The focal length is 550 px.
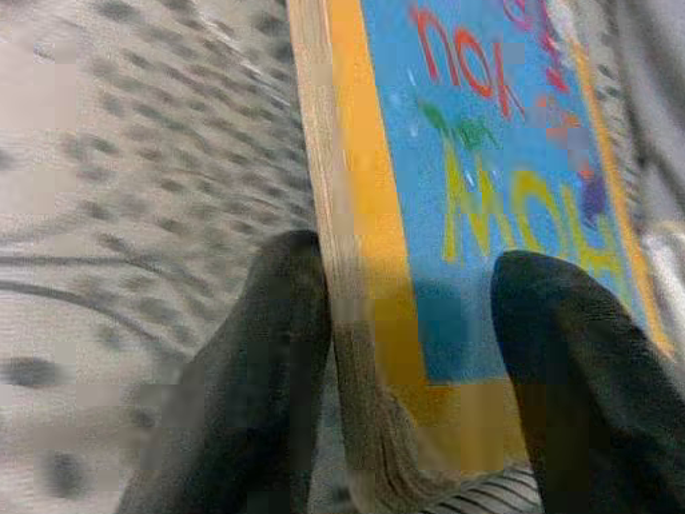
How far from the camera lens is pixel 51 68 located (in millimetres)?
104

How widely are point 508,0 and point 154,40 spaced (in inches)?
4.96

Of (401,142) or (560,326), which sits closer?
(560,326)

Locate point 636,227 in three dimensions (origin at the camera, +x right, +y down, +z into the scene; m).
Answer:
(0.150, -0.015, 0.267)

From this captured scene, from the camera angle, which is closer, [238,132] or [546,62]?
[238,132]

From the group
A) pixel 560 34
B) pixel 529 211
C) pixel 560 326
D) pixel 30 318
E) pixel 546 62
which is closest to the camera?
pixel 560 326

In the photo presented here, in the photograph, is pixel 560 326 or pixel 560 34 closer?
pixel 560 326

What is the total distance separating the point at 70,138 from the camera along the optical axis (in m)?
0.103

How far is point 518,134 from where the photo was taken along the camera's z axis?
0.157m

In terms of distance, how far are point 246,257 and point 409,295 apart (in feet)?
0.108

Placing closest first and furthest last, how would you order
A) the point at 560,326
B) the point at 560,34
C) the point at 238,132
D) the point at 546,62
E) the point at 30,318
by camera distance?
the point at 560,326 → the point at 30,318 → the point at 238,132 → the point at 546,62 → the point at 560,34

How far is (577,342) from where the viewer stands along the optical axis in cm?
6.8

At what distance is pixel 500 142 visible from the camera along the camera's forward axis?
0.146m

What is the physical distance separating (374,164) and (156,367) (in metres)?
0.054

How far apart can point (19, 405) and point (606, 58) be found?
0.935 ft

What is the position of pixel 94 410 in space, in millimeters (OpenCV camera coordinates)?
(-41, 25, 94)

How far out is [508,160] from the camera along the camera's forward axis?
14.7 cm

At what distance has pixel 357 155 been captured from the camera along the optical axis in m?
0.104

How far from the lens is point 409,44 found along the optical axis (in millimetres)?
124

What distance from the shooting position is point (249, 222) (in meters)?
0.110

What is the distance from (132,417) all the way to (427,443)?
5.1cm

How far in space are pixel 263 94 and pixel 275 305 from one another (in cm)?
5.8

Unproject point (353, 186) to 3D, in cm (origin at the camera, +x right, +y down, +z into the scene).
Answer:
(0.2, -1.3, 10.0)
